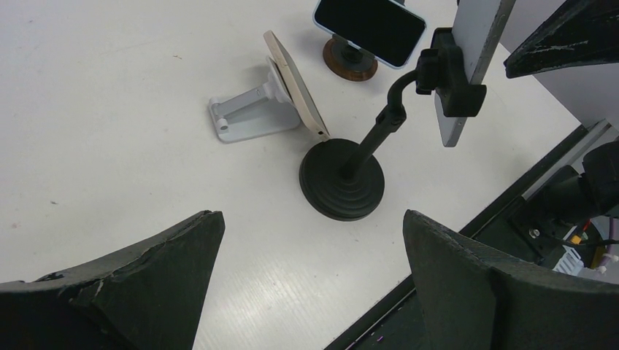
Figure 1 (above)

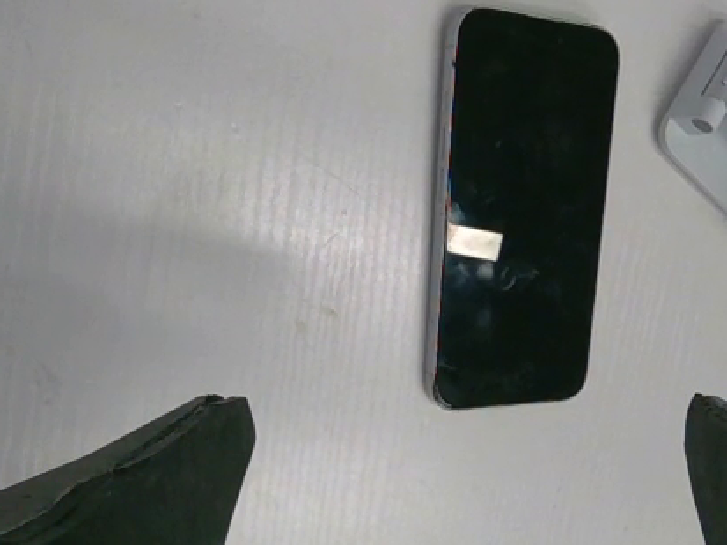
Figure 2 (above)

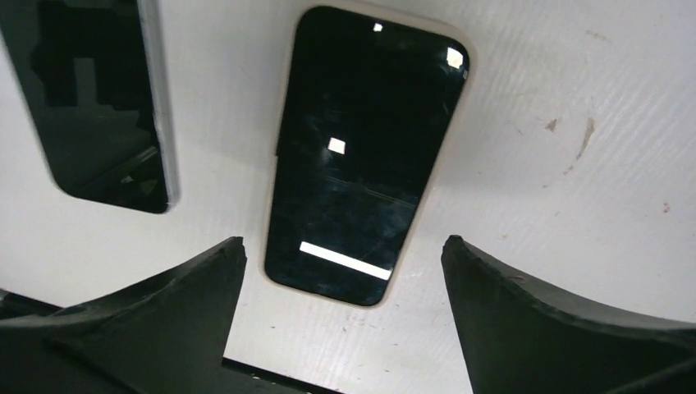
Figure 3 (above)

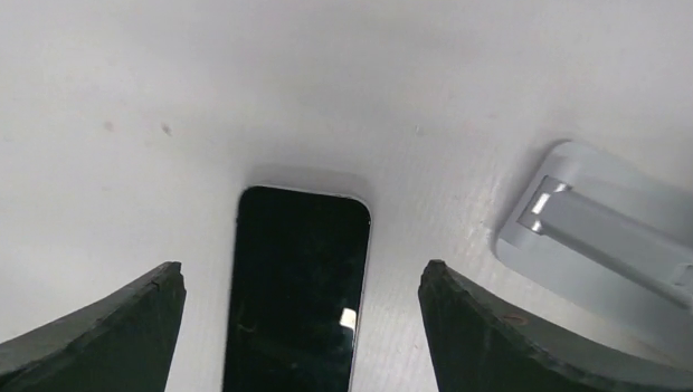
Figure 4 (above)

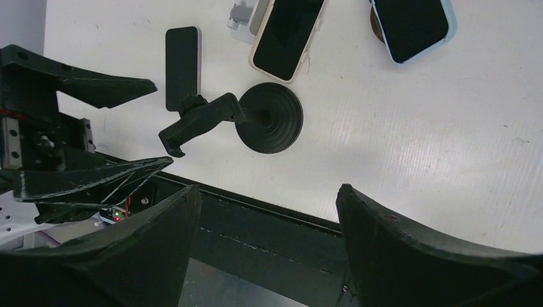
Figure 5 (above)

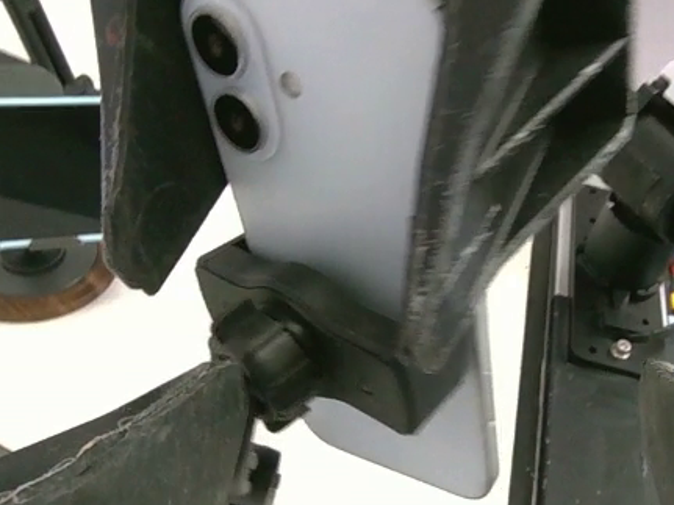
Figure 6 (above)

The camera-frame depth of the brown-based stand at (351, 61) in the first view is 0.502m.
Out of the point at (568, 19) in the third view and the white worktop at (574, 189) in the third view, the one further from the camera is the white worktop at (574, 189) in the third view.
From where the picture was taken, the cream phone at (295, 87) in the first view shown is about 0.363m away.
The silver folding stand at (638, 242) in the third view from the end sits 0.197m from the camera.
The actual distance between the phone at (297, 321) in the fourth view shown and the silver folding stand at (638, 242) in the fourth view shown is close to 0.156m.
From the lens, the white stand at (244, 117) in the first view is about 0.402m away.
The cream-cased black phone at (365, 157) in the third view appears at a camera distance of 0.161m.
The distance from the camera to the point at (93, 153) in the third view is 0.179m.
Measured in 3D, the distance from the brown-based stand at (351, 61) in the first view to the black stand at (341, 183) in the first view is 0.222m.
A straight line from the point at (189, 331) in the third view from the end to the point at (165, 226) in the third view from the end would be 0.061m long.
